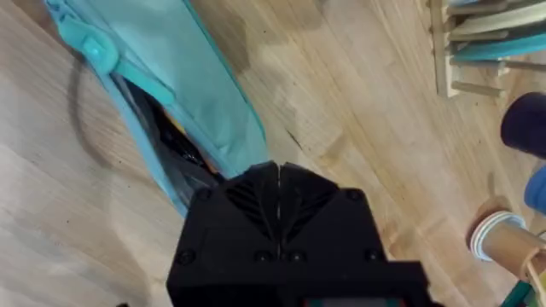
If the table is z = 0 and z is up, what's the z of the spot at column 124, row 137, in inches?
0.0 inches
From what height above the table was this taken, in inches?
11.2 inches
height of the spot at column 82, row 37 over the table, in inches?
4.2 inches
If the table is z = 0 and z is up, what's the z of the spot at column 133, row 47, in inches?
3.9 inches
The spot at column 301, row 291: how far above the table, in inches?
9.1 inches
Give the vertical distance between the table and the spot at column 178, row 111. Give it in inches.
3.9 inches
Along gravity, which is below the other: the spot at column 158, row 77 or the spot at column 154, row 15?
the spot at column 154, row 15
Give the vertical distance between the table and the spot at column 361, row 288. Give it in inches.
9.2 inches
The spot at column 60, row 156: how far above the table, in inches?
0.0 inches
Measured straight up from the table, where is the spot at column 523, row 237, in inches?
2.1 inches
